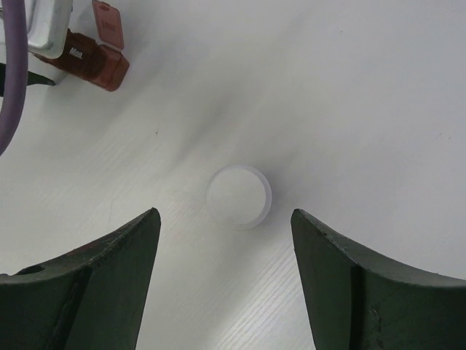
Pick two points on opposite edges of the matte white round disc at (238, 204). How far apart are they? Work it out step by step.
Physical size ≈ 4.6 cm
Edge pixels: (238, 165), (238, 229)
Size in the image = 229 - 165 = 64 px
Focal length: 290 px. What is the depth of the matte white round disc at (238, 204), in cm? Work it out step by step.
Distance from the camera = focal length × physical size / size in the image = 290 × 4.6 / 64 = 20.8 cm
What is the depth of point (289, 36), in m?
0.288
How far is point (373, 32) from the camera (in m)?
0.283
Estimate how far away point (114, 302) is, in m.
0.091
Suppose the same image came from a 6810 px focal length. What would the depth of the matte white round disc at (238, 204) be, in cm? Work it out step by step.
Distance from the camera = focal length × physical size / size in the image = 6810 × 4.6 / 64 = 489.5 cm
